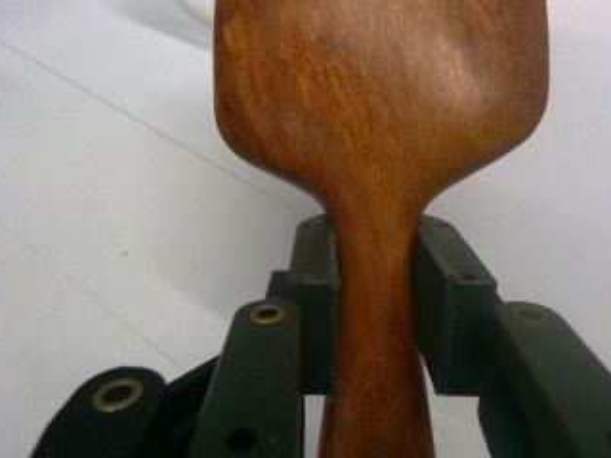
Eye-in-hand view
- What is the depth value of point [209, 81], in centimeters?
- 26.6 centimeters
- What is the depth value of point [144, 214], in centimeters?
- 22.8 centimeters
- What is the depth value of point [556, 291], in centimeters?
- 18.2 centimeters
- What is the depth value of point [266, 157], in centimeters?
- 8.6 centimeters
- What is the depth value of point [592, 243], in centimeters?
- 19.0 centimeters
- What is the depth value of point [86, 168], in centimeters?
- 24.7 centimeters
